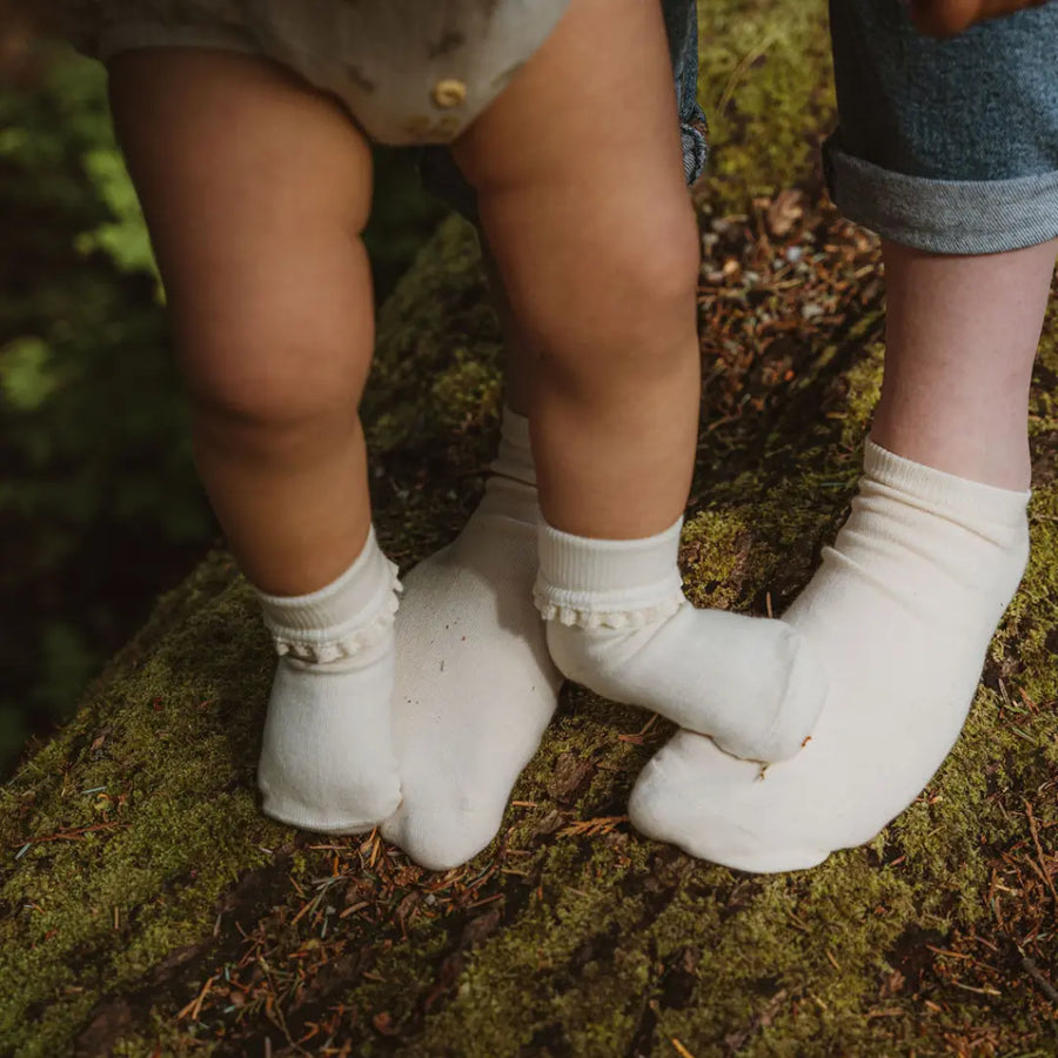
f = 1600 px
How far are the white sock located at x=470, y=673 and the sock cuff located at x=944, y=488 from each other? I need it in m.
0.239 m.
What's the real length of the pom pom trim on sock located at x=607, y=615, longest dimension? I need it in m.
0.065 m.
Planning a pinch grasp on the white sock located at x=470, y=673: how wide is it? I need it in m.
0.078 m.
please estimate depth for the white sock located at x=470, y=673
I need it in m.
0.770 m.
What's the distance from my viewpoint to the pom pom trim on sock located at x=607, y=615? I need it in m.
0.693 m.
